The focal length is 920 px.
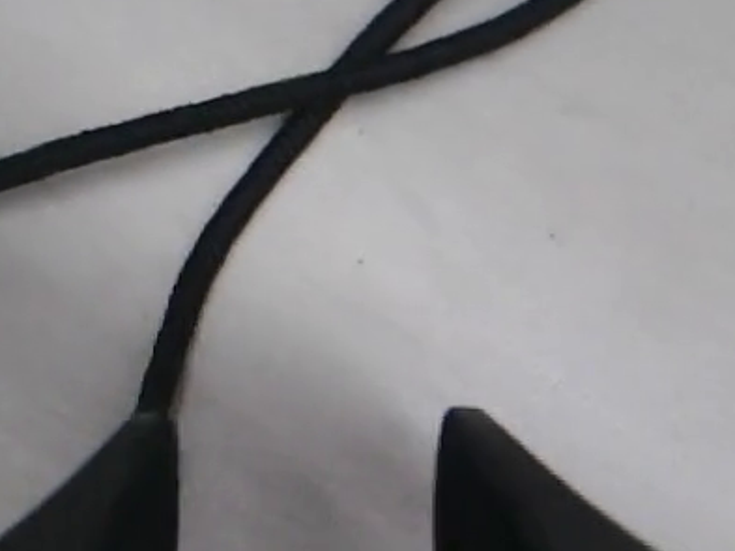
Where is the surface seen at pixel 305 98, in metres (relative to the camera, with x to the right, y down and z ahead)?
(-0.013, -0.037, 0.191)

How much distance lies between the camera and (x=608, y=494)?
196mm

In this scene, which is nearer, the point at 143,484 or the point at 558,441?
the point at 143,484

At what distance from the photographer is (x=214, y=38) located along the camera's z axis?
0.196m

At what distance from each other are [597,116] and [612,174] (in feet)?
0.042

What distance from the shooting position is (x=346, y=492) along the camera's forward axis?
192 millimetres

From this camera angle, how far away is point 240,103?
19.0 cm

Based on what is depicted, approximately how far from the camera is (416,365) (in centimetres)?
19.5

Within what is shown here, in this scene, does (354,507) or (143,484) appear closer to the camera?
(143,484)

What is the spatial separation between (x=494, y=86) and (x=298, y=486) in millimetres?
94

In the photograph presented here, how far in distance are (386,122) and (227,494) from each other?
0.279ft

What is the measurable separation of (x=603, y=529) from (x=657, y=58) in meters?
0.140

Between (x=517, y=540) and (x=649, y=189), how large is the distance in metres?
0.130

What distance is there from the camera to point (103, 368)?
188 mm

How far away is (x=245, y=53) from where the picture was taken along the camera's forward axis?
7.72 inches

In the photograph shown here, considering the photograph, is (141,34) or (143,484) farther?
(141,34)

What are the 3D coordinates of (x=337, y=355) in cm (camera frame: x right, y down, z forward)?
(-0.6, 1.7, 19.3)

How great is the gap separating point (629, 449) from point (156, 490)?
0.407 ft

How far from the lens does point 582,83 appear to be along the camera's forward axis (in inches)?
7.97

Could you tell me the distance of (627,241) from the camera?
0.201m

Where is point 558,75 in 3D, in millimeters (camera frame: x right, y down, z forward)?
(40, -43, 202)
